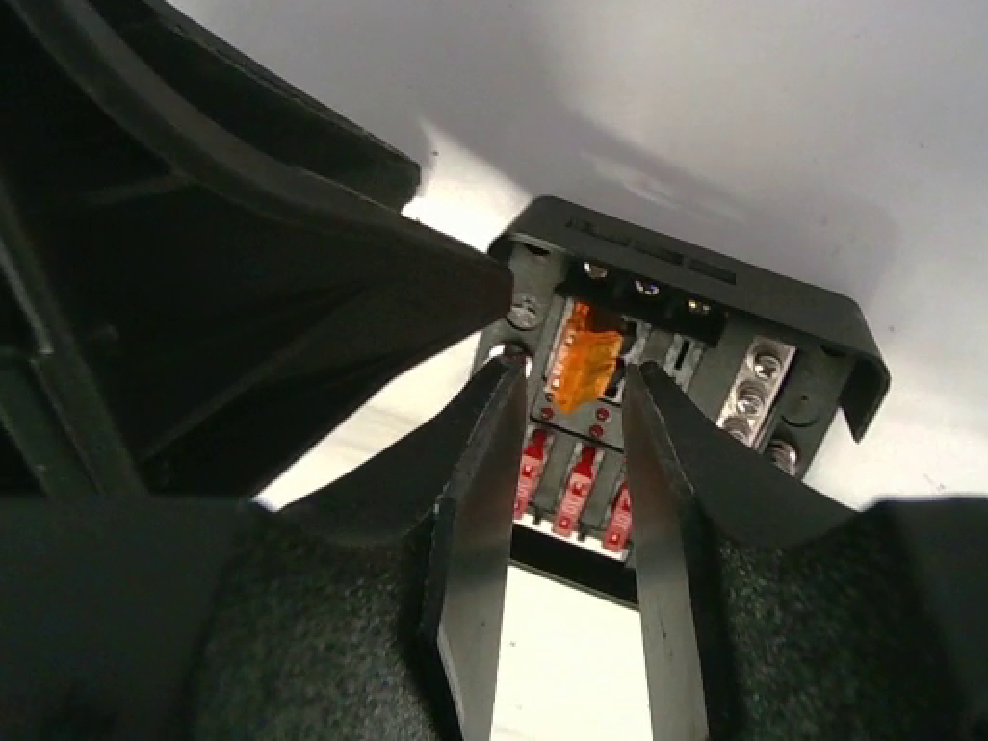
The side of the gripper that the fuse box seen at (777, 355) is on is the right.
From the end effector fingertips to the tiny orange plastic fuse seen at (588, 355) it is 0.019 m.
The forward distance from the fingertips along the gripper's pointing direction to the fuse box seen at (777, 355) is 0.012 m.
